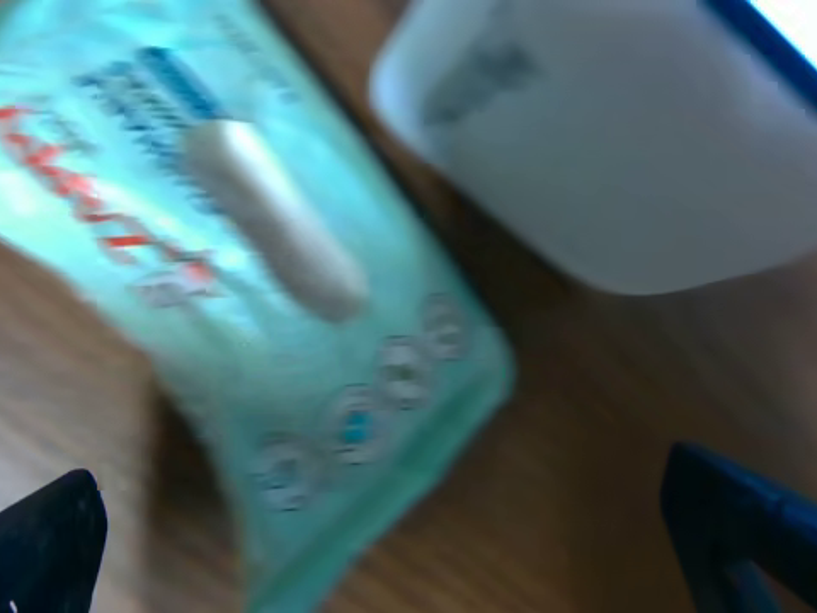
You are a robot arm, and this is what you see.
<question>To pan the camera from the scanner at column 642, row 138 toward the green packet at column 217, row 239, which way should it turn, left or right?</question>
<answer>left</answer>
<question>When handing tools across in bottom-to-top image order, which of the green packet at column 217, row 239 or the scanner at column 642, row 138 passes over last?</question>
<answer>the scanner</answer>
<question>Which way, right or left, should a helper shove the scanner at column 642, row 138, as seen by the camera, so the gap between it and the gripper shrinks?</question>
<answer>left</answer>
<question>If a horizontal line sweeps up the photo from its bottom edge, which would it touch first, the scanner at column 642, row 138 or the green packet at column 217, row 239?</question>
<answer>the green packet</answer>
